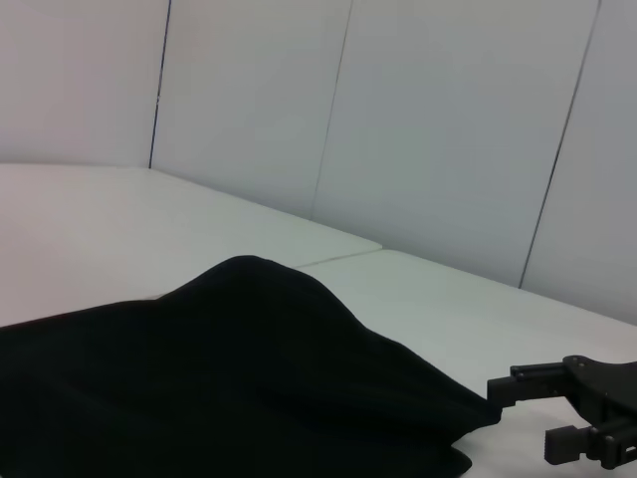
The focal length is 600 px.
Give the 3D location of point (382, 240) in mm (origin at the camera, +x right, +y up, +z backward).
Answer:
(112, 3, -958)

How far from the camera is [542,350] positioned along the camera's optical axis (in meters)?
0.607

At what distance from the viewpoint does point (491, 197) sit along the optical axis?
0.857 meters

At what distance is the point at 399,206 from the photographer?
0.938 meters

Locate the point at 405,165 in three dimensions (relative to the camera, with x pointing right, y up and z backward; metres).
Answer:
(0.143, 0.117, -0.925)

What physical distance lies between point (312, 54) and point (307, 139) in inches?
5.40

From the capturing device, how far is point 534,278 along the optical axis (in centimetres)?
83.6

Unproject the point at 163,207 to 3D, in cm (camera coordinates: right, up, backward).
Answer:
(-21.9, 5.2, -90.2)

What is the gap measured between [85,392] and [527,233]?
2.122 ft

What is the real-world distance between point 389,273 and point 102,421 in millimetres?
505

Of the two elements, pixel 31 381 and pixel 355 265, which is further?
pixel 355 265

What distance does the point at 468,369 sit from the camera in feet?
1.713

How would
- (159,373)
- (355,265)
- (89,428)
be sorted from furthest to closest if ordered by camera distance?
(355,265) → (159,373) → (89,428)

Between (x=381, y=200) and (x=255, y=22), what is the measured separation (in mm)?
382

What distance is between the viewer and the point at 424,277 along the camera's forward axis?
80.1 cm

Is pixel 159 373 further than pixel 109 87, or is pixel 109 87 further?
pixel 109 87

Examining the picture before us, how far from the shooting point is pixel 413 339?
1.868ft

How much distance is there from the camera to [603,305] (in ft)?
2.604

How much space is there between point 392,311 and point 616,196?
35.0 cm

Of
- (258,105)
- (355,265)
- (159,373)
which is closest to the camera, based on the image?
(159,373)

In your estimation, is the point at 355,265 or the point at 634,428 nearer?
the point at 634,428

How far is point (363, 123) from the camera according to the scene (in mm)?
955

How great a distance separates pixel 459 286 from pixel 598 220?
7.72 inches
